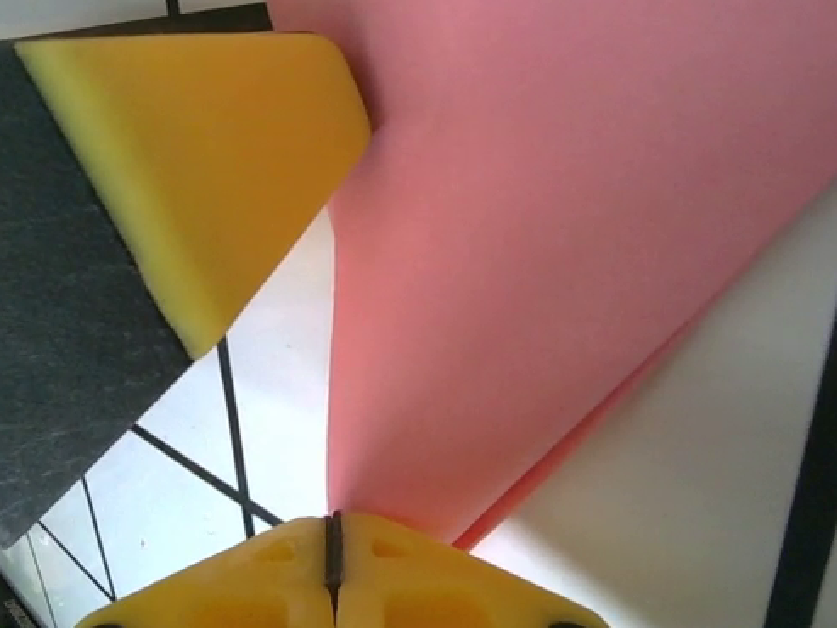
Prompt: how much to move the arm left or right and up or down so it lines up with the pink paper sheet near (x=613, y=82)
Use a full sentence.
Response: The alignment correction needed for the pink paper sheet in the gripper's own frame is 1.1 inches right and 2.5 inches up.

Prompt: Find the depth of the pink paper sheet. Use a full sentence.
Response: The distance between the lens and the pink paper sheet is 2.6 inches.

